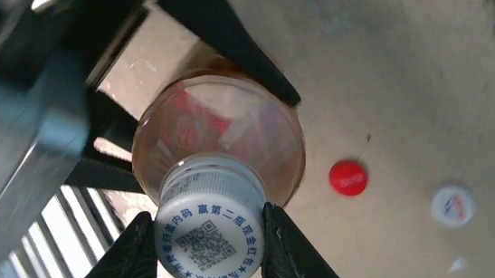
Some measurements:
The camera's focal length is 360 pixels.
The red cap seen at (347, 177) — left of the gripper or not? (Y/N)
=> N
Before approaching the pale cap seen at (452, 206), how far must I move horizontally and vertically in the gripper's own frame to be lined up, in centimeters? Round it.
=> 20 cm to the right, 13 cm down
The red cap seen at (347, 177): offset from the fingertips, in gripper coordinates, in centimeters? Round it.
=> 12 cm to the right, 12 cm down, 17 cm forward
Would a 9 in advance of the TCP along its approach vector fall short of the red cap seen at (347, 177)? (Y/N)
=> N
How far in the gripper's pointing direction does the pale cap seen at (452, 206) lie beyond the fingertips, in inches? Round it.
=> 6 in
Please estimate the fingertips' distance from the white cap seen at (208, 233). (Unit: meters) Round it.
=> 0.01 m
